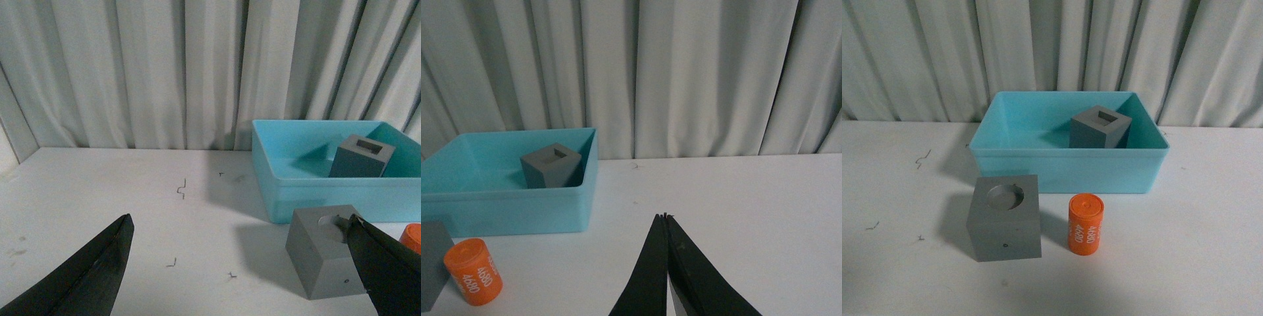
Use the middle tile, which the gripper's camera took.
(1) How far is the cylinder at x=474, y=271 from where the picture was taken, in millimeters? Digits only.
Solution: 323
